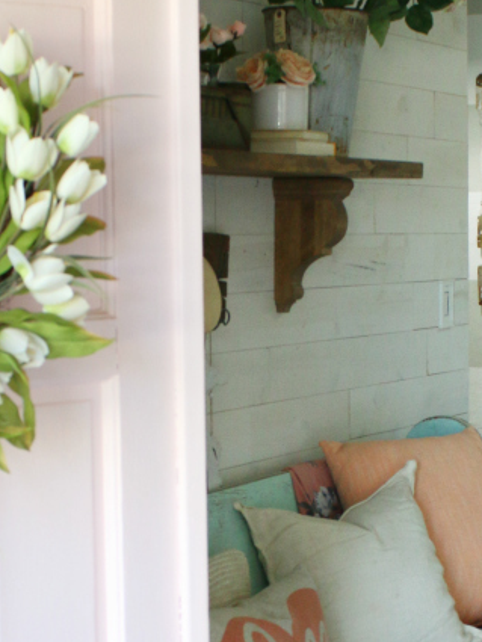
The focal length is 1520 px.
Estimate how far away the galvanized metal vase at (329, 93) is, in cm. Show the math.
Opposite edges: (338, 8), (339, 156)
Real size ~ 34.9 cm
Size in the image = sqrt((339 - 338)**2 + (156 - 8)**2) = 148 px
Distance from the camera = focal length * real size / size in the image = 1520 * 34.9 / 148 = 358.4 cm
